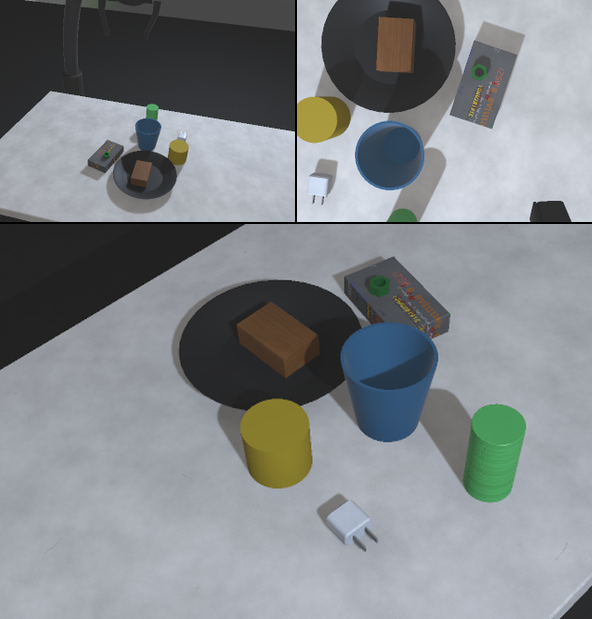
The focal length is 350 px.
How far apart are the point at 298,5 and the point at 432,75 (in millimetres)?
214

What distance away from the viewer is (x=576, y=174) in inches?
19.17

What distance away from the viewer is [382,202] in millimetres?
505

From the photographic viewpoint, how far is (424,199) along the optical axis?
1.645ft

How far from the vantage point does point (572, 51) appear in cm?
47.8

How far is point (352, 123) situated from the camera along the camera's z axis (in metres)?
0.501

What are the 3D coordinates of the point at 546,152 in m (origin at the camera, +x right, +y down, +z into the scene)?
(0.145, 0.059, 0.488)

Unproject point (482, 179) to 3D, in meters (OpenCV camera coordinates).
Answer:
(0.055, 0.097, 0.495)

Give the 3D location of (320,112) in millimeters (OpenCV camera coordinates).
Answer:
(-157, 2, 449)

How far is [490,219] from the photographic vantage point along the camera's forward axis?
0.497m

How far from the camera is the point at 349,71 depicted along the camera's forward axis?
19.17 inches

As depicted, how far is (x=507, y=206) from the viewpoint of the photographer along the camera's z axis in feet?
1.624

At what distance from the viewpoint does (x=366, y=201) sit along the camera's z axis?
506 millimetres
